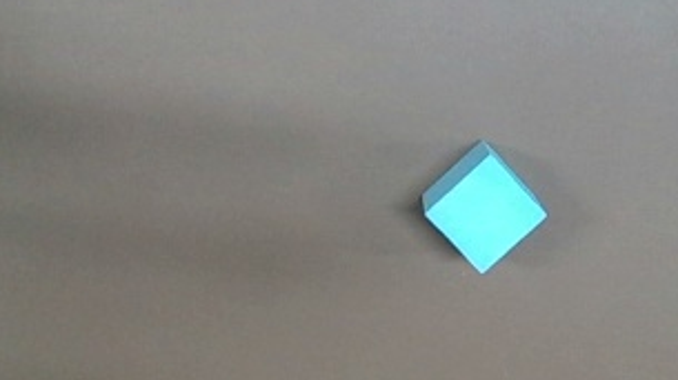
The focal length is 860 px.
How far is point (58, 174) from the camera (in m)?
0.629
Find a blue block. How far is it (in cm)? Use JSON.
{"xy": [481, 203], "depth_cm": 57.9}
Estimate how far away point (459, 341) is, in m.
0.659
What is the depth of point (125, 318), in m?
0.651
